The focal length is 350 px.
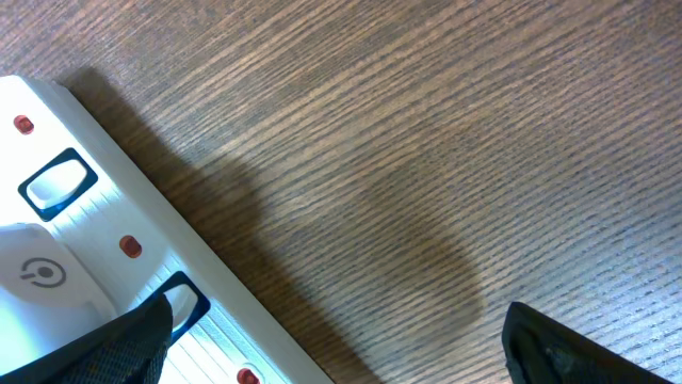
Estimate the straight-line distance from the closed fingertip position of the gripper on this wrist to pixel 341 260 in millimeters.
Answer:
24

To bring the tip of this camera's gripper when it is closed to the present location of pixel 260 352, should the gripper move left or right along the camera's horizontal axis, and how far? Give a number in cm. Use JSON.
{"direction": "left", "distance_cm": 2.3}

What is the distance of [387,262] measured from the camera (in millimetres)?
113

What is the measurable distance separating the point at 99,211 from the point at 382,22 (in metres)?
0.11

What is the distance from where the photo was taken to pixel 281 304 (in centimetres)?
12.0

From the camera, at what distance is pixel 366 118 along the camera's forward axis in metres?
0.11

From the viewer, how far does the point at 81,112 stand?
125 mm

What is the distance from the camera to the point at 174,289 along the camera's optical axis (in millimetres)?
105

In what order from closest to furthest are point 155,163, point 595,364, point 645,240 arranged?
point 595,364 < point 645,240 < point 155,163

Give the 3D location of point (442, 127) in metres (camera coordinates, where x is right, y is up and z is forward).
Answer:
(0.033, 0.020, 0.109)

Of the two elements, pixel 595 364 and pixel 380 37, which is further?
pixel 380 37

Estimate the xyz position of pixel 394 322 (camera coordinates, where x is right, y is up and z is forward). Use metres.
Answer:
(0.019, -0.043, 0.113)

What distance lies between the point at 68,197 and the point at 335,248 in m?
0.09

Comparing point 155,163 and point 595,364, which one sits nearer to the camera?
point 595,364

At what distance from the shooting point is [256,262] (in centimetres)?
12.1

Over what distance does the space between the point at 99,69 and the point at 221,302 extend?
9.9 centimetres

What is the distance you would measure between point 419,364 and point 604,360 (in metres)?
0.06

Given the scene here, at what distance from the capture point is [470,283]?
10.9 cm

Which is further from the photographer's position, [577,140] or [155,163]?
[155,163]

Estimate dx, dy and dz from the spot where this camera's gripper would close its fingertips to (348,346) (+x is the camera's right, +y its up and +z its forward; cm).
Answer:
(0.4, -1.7, 2.2)

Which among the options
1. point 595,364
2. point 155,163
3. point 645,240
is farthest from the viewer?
point 155,163

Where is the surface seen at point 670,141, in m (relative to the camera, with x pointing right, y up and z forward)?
(0.094, 0.014, 0.097)

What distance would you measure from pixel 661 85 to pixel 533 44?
0.04 metres

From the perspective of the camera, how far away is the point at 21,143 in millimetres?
110

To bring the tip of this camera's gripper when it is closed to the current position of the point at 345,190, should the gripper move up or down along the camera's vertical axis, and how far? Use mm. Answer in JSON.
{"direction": "up", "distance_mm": 35}

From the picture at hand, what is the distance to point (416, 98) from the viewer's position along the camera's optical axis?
4.32 inches

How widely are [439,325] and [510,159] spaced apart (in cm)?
5.7
